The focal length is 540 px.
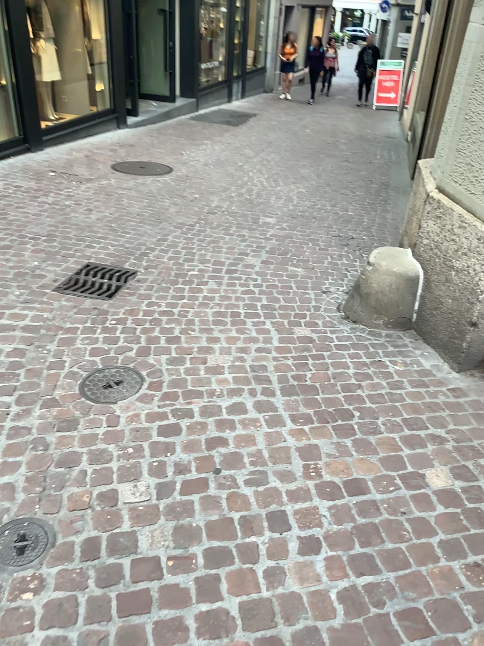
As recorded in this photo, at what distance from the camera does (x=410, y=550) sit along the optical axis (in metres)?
1.73

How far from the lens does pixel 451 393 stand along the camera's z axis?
250cm

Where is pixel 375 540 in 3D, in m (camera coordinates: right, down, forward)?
(0.44, 0.74, 1.77)

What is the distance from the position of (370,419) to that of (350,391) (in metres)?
0.21

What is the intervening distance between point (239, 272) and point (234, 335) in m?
0.92

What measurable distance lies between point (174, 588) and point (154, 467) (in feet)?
1.72

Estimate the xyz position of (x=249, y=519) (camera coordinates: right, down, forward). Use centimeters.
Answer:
(3, 69, 182)

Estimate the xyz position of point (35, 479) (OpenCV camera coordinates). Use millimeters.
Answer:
(-753, 598, 1961)

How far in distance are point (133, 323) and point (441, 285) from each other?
1.69 metres

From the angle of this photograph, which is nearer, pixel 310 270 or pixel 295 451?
pixel 295 451

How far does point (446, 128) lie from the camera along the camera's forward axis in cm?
275

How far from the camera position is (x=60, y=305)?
3.24m

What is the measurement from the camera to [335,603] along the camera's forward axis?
5.14 feet

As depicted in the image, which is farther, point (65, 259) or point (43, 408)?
point (65, 259)

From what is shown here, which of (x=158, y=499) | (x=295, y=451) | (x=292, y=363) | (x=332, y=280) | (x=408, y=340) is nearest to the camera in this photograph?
(x=158, y=499)

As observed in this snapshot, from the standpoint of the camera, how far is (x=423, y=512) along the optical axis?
1.87m

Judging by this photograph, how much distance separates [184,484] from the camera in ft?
6.44

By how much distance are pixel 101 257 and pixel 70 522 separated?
2.45 metres

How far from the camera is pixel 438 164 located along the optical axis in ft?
9.18

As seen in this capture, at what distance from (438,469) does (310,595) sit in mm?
763

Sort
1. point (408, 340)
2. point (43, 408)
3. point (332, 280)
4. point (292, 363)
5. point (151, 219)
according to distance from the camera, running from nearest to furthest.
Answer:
point (43, 408)
point (292, 363)
point (408, 340)
point (332, 280)
point (151, 219)

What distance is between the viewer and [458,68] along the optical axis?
2.67m

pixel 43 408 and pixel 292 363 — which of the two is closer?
pixel 43 408
